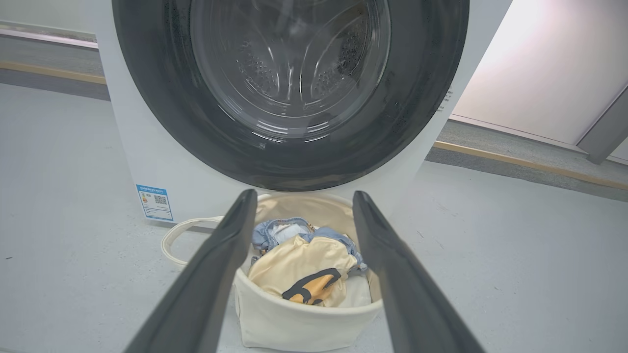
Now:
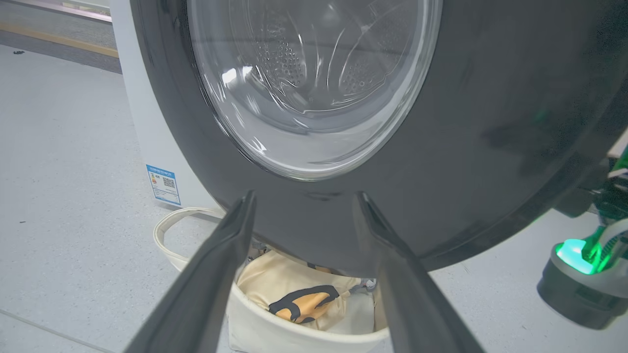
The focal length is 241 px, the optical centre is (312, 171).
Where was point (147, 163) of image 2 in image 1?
[137, 183]
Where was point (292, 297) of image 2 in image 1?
[301, 284]
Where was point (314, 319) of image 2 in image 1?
[322, 301]
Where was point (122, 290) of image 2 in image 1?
[129, 310]
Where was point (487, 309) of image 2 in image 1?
[463, 277]
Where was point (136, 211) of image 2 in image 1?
[127, 232]
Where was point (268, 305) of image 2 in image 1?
[281, 294]
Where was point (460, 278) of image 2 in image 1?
[438, 253]
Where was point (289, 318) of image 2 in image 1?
[302, 301]
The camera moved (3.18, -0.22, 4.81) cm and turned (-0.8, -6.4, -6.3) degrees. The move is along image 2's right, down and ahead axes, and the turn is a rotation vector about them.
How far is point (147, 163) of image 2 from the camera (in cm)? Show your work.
Same point in image 1: (137, 183)
Lens distortion: small
With the camera's turn undone = (137, 183) rotated by (0.8, 6.4, 6.3) degrees = (175, 162)
Disparity in x = 175 - 147 = 28 px
Pixels from centre = 175 - 312 = -137 px
Depth = (focal length * move right - pixels from centre * move ahead) / disparity = (241 * 3.18 - (-137) * 4.81) / 28 = (766.38 - (-658.97)) / 28 = 1425.35 / 28 = 50.9 cm
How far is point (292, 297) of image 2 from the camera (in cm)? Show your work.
Same point in image 1: (301, 284)
Lens distortion: small
With the camera's turn undone = (301, 284) rotated by (0.8, 6.4, 6.3) degrees = (316, 279)
Disparity in x = 316 - 292 = 24 px
Pixels from centre = 316 - 312 = 4 px
Depth = (focal length * move right - pixels from centre * move ahead) / disparity = (241 * 3.18 - 4 * 4.81) / 24 = (766.38 - 19.24) / 24 = 747.14 / 24 = 31.1 cm
